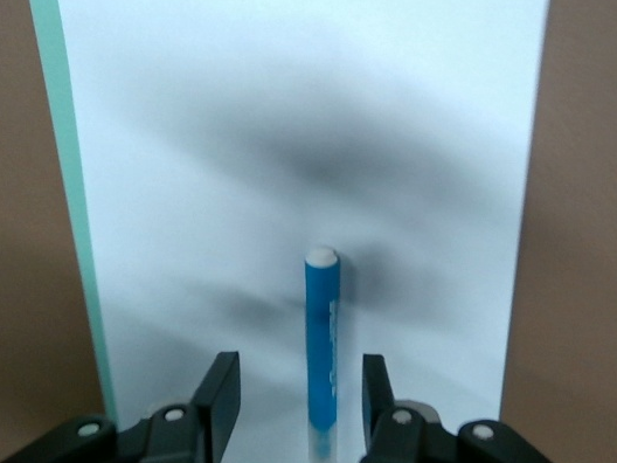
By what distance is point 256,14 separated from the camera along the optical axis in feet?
0.64

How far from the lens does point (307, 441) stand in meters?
0.26

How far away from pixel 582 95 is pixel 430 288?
0.11m

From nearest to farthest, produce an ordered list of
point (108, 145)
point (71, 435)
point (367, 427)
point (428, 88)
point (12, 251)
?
1. point (71, 435)
2. point (367, 427)
3. point (428, 88)
4. point (108, 145)
5. point (12, 251)

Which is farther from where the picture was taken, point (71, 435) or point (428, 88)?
point (428, 88)

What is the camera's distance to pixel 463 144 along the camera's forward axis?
202mm

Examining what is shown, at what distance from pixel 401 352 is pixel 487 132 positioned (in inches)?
4.68

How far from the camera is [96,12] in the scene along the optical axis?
7.95 inches

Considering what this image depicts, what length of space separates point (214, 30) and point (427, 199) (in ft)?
0.40

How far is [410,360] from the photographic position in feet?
0.78

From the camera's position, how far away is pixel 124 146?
21.9 cm

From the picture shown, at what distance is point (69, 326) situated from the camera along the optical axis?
0.837 ft

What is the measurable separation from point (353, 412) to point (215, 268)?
110mm

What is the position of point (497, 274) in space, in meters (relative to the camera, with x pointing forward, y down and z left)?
(0.218, 0.021, -0.093)

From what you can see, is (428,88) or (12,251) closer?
(428,88)

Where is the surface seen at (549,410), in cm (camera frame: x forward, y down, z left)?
(24.1, 9.8, -13.1)

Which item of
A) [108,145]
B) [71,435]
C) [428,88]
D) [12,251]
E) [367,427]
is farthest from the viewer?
[12,251]

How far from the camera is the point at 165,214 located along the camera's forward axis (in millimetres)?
227

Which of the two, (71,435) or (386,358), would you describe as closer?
(71,435)

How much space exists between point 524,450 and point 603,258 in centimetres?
15.1

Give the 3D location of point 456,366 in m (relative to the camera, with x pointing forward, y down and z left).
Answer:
(0.236, 0.071, -0.078)

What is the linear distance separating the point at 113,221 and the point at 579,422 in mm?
269

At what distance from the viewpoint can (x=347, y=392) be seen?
0.812 feet
